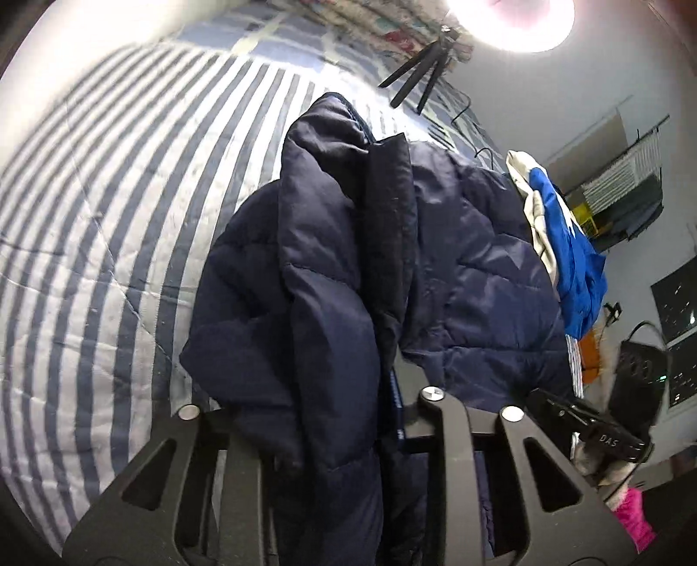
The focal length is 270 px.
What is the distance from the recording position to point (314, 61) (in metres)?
0.340

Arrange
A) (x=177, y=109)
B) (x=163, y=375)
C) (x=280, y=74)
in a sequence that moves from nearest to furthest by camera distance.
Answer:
(x=163, y=375) < (x=177, y=109) < (x=280, y=74)

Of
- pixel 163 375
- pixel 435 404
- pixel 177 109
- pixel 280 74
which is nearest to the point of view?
pixel 435 404

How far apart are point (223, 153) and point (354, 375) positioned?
18.1 cm

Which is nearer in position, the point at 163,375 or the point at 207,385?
the point at 207,385

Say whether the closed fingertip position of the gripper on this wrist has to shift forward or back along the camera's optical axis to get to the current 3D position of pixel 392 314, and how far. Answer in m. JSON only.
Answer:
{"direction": "back", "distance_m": 0.034}

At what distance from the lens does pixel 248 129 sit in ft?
0.632

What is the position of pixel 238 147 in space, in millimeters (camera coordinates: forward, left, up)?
(178, 87, 102)

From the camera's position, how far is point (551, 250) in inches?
10.81

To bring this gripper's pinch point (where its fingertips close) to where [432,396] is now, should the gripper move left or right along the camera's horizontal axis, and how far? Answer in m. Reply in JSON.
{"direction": "right", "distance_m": 0.025}

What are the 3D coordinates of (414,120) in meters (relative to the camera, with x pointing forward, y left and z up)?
(0.417, -0.119, 0.288)

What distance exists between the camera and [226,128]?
18.1 centimetres

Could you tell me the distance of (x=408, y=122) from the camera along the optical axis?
394 mm

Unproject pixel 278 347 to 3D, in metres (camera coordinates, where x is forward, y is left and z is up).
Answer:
(0.077, 0.021, -0.021)

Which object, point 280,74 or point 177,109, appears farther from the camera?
point 280,74

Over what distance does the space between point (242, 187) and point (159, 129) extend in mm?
95

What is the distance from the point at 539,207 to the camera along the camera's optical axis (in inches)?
11.68

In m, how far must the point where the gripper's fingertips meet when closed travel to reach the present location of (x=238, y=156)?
0.159

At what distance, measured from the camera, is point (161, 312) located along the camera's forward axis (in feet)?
0.346

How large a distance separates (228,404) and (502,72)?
67.58 inches

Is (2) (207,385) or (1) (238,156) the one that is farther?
(1) (238,156)

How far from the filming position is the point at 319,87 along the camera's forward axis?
0.971ft

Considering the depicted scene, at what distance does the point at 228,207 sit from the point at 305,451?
0.476ft

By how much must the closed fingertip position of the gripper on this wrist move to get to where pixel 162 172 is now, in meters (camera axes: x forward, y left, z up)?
(0.005, 0.124, 0.105)

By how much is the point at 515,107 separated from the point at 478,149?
1111 mm

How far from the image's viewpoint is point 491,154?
65.2 cm
